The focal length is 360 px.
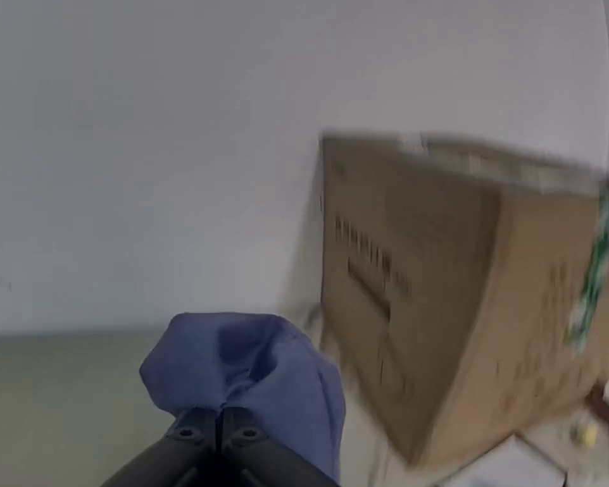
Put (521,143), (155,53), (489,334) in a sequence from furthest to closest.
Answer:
1. (521,143)
2. (155,53)
3. (489,334)

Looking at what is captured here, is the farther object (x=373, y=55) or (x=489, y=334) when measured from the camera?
(x=373, y=55)

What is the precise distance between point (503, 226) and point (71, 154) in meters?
0.883

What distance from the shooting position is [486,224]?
0.392m

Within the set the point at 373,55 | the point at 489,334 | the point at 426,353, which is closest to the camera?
the point at 489,334

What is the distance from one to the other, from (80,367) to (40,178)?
49.2 cm

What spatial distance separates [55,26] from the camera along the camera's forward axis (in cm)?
61.2

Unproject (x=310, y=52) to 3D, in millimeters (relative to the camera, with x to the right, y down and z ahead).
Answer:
(36, -475, 833)

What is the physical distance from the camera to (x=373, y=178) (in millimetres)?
675

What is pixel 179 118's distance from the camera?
791mm

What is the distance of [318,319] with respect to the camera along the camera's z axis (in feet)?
3.261

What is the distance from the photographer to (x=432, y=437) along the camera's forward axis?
19.83 inches

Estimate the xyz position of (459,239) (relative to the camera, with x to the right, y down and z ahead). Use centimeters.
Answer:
(20.1, -0.7, 44.5)

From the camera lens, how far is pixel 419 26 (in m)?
0.888

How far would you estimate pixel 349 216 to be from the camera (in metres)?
0.810

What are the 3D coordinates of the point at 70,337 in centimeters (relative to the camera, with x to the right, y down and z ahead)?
(-63.5, 26.2, 82.1)

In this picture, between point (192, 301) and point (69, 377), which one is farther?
point (192, 301)

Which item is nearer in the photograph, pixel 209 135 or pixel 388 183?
pixel 388 183

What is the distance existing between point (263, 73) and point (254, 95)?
60 millimetres

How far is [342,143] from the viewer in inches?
31.59

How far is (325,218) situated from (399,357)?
1.510ft

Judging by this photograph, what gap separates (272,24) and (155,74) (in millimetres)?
309

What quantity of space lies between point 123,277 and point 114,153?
1.113ft
